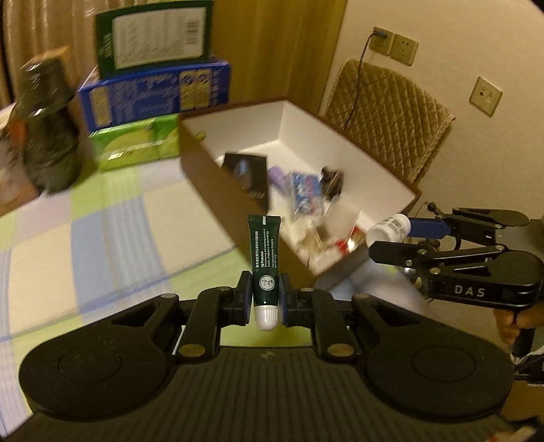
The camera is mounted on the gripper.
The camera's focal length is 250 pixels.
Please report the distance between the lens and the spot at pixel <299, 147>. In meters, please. ~0.539 m.
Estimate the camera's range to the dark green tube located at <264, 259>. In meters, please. ~0.158 m.
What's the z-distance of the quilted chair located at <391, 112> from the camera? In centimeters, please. ~67.7 cm.
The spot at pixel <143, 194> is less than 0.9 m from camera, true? Yes.
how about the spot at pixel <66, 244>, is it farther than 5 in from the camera Yes.
